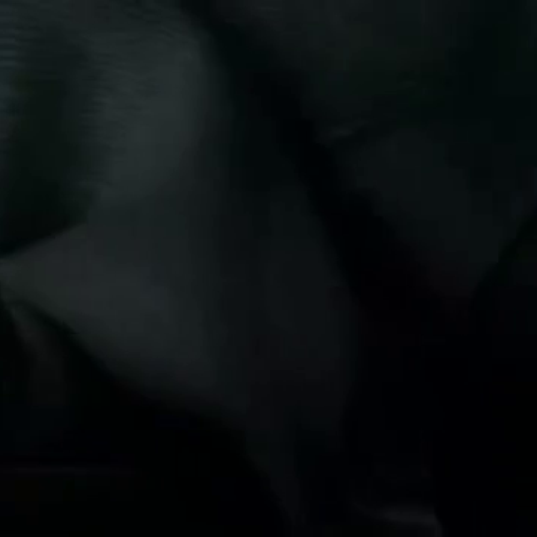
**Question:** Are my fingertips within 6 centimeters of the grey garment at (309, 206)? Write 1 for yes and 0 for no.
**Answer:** 1

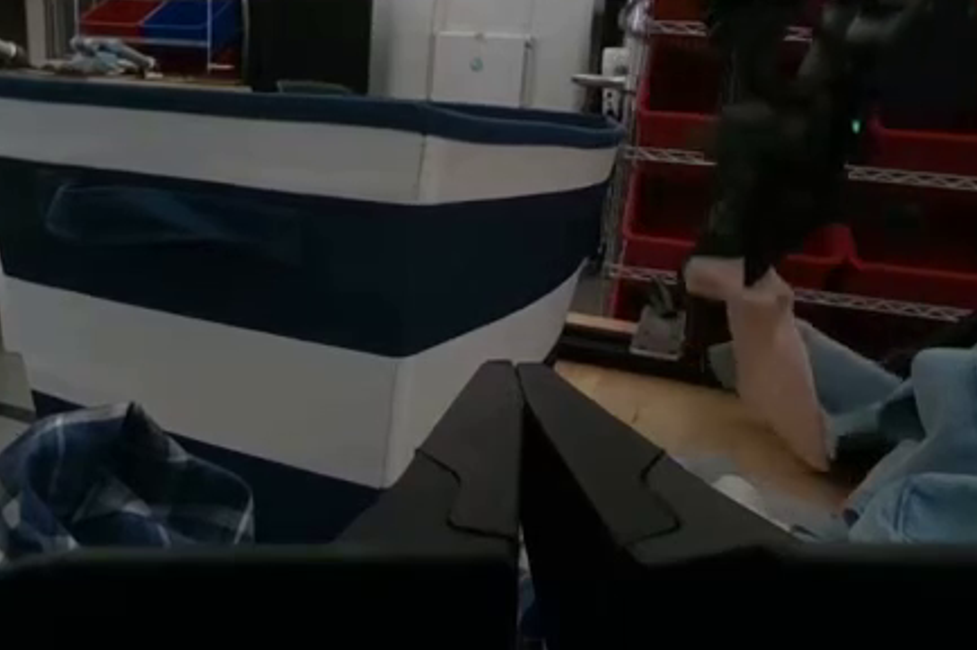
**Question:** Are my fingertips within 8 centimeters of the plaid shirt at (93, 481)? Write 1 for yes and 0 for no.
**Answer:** 0

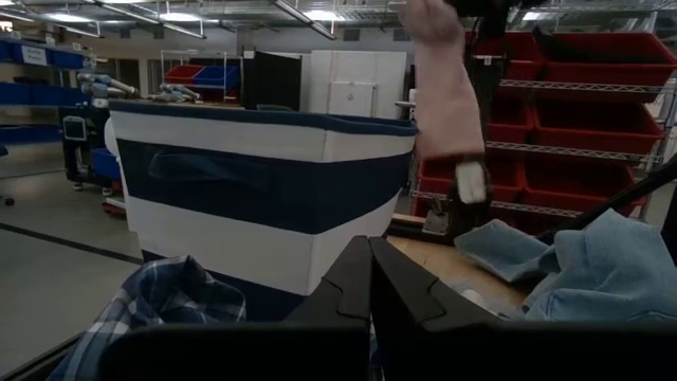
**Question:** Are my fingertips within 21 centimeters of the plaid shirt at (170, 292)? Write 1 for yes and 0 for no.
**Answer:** 1

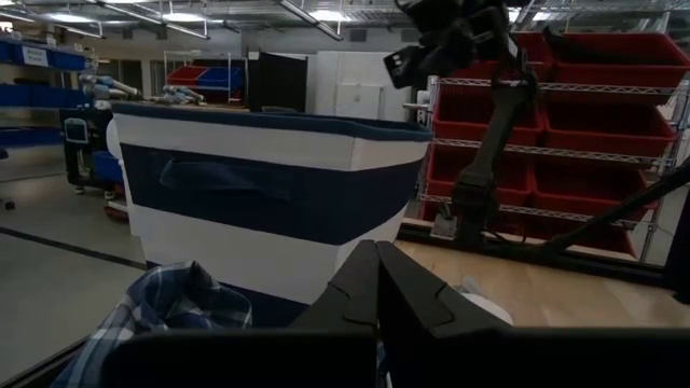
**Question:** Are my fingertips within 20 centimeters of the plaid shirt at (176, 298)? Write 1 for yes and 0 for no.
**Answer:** 1

